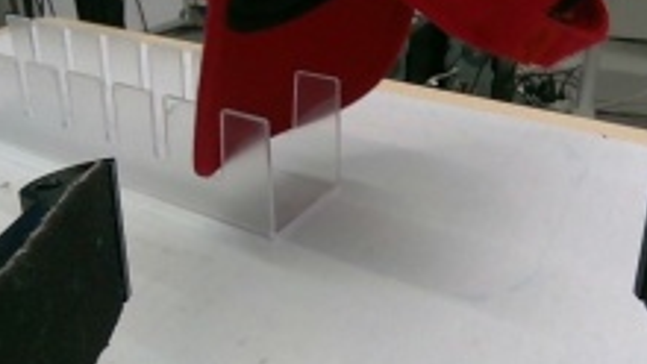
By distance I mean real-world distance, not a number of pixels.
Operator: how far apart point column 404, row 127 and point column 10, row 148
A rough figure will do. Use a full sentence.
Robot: Between point column 404, row 127 and point column 10, row 148, the distance is 11 in.
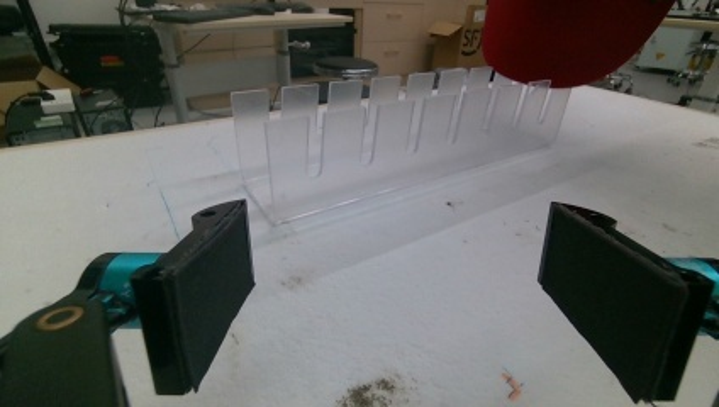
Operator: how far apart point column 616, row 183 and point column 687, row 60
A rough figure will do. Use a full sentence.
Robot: Between point column 616, row 183 and point column 687, row 60, the distance is 171 in.
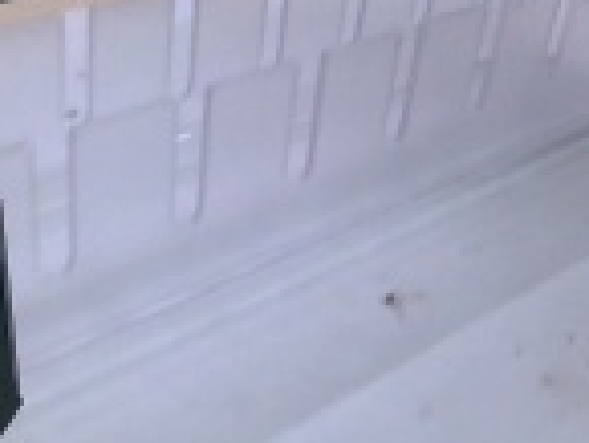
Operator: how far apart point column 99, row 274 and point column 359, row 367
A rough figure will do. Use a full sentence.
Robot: Between point column 99, row 274 and point column 359, row 367, the distance is 3 in.
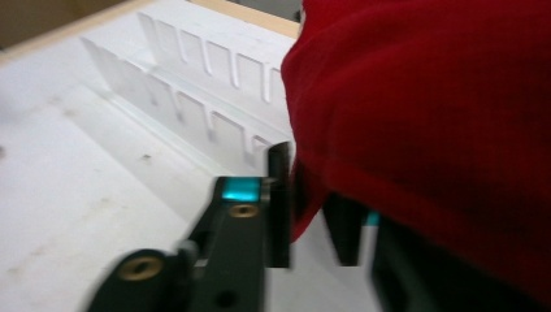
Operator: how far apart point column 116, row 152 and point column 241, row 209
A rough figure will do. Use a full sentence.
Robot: Between point column 116, row 152 and point column 241, row 209, the distance is 9 in.
